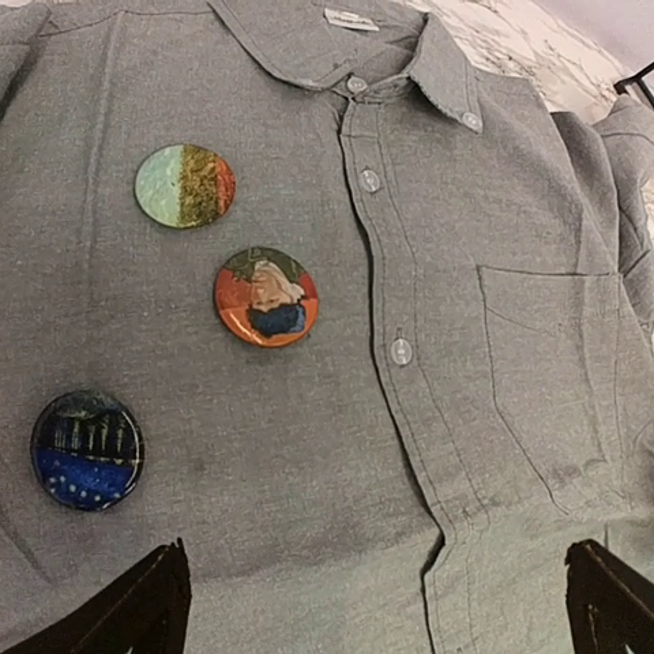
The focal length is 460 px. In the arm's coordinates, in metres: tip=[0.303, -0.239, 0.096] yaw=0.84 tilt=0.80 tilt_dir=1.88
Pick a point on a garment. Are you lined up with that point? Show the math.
Garment: pixel (365, 503)
Spot straight below the gripper: (273, 519)
Offset right in the image ≈ 0.041 m
Offset up in the image ≈ 0.004 m
Image right, in the arm's axes = (cos(yaw), sin(yaw)) = (cos(0.84), sin(0.84)) = (0.667, 0.745)
Image up, in the arm's axes = (-sin(yaw), cos(yaw)) = (-0.745, 0.667)
Move = offset right · image right + offset up · image up = 0.041 · (0.667, 0.745) + 0.004 · (-0.745, 0.667) = (0.024, 0.033) m
Goal = tip + move = (0.303, -0.239) + (0.024, 0.033) = (0.327, -0.206) m
Distance to move = √(0.024² + 0.033²) = 0.041 m
Lined up (within 0.02 m)? 0.041 ≥ 0.02, so no
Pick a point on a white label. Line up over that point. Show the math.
White label: pixel (344, 19)
Spot straight below the gripper: (273, 519)
Offset right in the image ≈ 0.026 m
Offset up in the image ≈ 0.285 m
Image right, in the arm's axes = (cos(yaw), sin(yaw)) = (cos(0.84), sin(0.84)) = (0.667, 0.745)
Image up, in the arm's axes = (-sin(yaw), cos(yaw)) = (-0.745, 0.667)
Move = offset right · image right + offset up · image up = 0.026 · (0.667, 0.745) + 0.285 · (-0.745, 0.667) = (-0.195, 0.209) m
Goal = tip + move = (0.303, -0.239) + (-0.195, 0.209) = (0.108, -0.030) m
Distance to move = √((-0.195)² + 0.209²) = 0.286 m
Lined up to begin with (within 0.02 m)? 0.286 ≥ 0.02, so no
